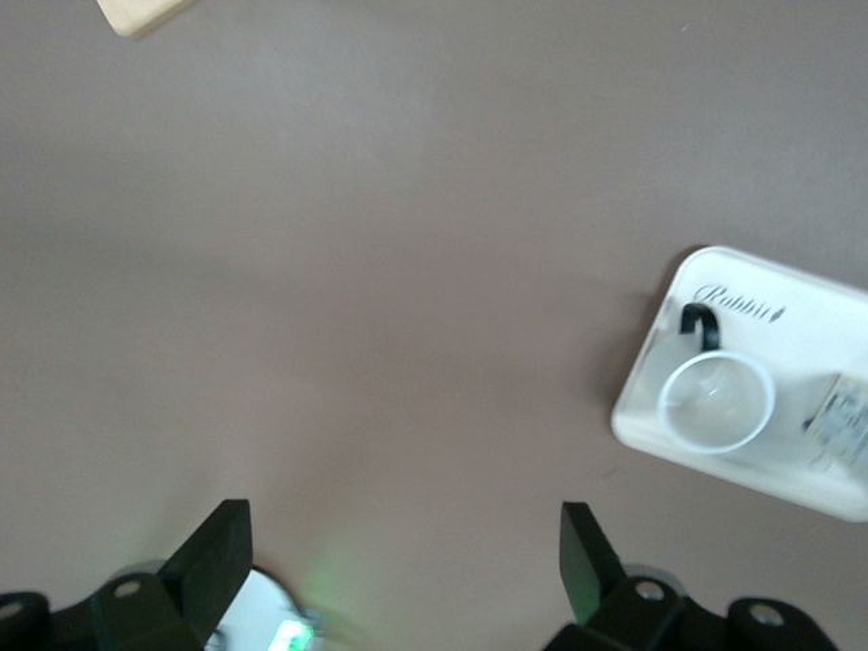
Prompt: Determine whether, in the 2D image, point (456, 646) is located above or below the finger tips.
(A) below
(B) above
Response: A

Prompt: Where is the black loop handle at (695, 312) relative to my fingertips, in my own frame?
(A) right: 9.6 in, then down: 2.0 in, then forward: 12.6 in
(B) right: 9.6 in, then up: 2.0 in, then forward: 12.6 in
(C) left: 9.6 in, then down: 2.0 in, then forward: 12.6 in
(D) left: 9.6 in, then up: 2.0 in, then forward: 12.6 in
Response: B

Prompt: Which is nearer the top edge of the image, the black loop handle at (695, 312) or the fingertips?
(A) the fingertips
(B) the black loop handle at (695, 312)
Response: B

